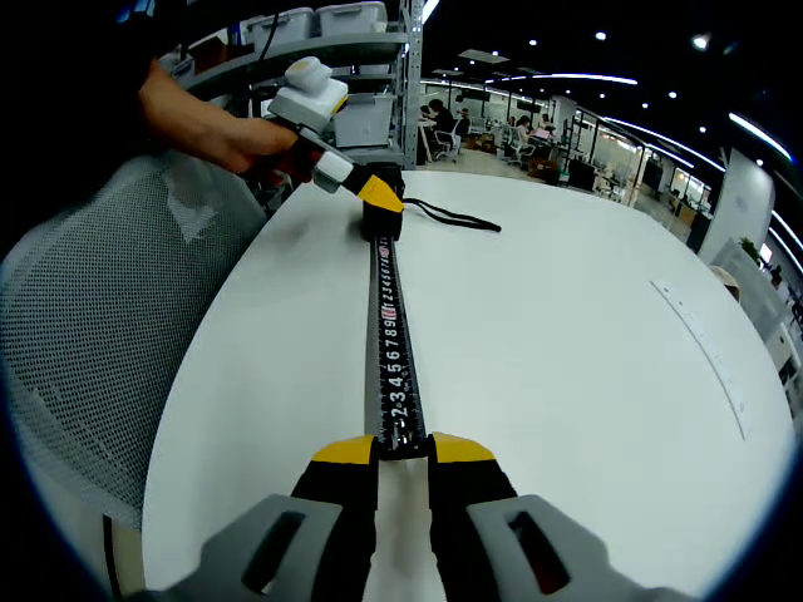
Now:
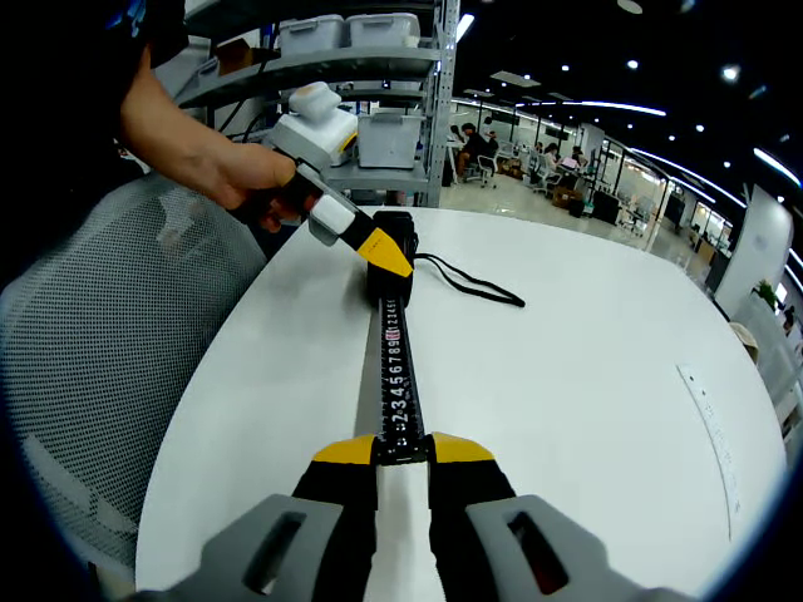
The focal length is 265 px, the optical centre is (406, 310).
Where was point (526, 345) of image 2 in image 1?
[507, 257]
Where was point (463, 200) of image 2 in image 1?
hidden
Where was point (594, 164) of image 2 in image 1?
[566, 134]
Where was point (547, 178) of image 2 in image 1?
[521, 150]
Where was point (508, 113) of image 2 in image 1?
[478, 90]
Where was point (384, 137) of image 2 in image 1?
[358, 117]
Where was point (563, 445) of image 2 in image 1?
[555, 326]
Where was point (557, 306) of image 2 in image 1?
[532, 234]
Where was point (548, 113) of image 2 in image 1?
[519, 87]
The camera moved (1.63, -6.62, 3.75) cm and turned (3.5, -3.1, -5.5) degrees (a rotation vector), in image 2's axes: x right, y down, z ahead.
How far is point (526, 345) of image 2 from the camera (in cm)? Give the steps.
Match in image 1: (507, 257)
Lens distortion: too large to triangulate
Estimated depth ≈ 24.6 cm
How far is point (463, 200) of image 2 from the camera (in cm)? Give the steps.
Match in image 1: hidden, so can't triangulate
Estimated depth ≈ 349.3 cm
